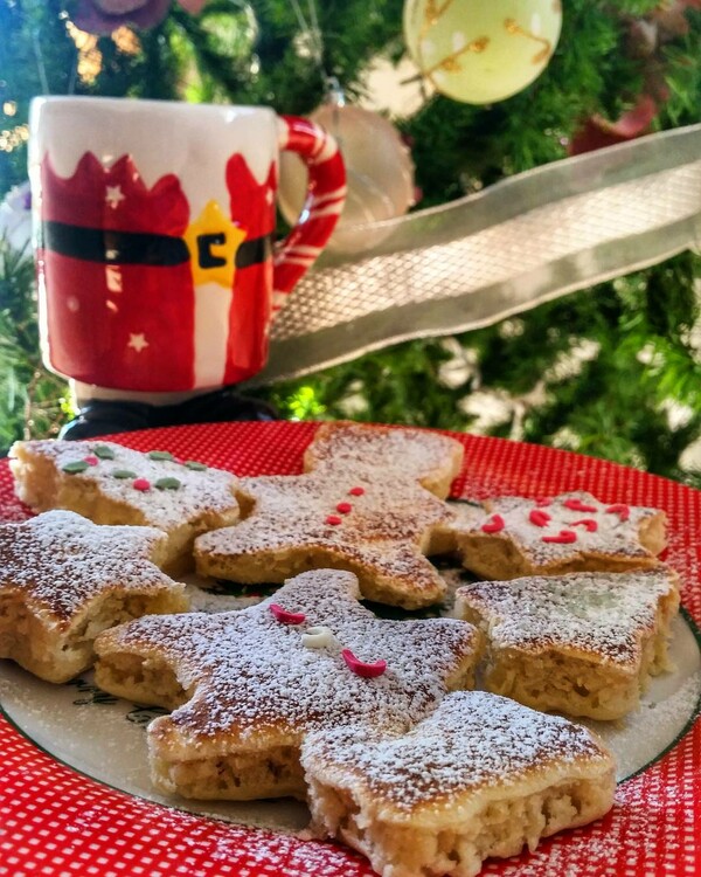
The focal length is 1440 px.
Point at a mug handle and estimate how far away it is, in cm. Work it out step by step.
Pixel: (314, 202)
Edges: (275, 315), (321, 128)
Span in the image = sqrt((321 - 275)^2 + (315 - 128)^2) = 193 px
True span: about 7.6 cm
Depth = focal length * true span / span in the image = 1440 * 7.6 / 193 = 56.7 cm
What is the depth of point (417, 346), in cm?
62.9
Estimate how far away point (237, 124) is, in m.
0.519
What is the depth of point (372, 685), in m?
0.406
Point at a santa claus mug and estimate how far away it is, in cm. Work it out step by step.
Pixel: (167, 237)
Edges: (60, 373), (268, 109)
Span in the image = sqrt((268 - 60)^2 + (373 - 109)^2) = 336 px
True span: about 12.4 cm
Depth = focal length * true span / span in the image = 1440 * 12.4 / 336 = 53.1 cm
